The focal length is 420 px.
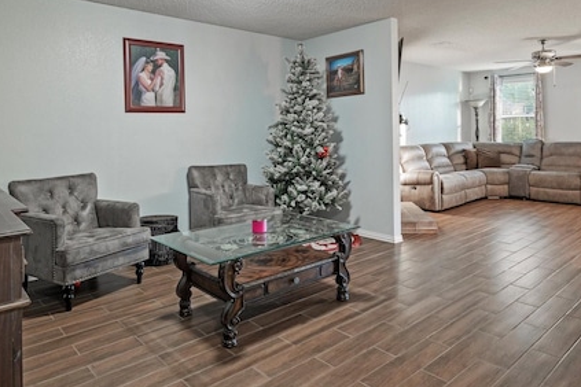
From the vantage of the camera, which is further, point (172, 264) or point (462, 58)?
point (462, 58)

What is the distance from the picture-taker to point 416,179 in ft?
21.9

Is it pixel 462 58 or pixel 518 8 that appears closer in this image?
pixel 518 8

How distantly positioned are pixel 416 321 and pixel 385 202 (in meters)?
2.19

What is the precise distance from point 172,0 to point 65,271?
8.52ft

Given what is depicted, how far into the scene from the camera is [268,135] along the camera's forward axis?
5545 mm

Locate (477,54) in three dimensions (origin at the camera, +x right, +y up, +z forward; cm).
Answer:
(329, 245, 696)

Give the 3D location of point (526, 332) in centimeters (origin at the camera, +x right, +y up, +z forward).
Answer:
(149, -87, 264)

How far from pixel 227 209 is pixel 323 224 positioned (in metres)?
1.50

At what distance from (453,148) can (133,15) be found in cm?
618

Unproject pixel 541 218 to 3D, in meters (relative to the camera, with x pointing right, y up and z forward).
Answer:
(3.62, -0.36, 5.86)

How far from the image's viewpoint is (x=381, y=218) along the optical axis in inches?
195

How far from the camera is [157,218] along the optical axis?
4.35 metres

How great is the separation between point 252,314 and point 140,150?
2.36 metres

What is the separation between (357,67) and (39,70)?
11.0ft

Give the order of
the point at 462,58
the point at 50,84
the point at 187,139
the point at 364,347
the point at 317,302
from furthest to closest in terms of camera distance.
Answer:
the point at 462,58 → the point at 187,139 → the point at 50,84 → the point at 317,302 → the point at 364,347

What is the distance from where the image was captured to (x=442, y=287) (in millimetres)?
3420

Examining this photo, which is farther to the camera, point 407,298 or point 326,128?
point 326,128

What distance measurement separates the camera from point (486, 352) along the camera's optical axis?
2436 mm

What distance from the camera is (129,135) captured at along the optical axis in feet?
14.4

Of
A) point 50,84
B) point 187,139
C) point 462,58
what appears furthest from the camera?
point 462,58

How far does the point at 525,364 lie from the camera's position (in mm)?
2298

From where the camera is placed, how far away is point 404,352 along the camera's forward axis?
2.47 m
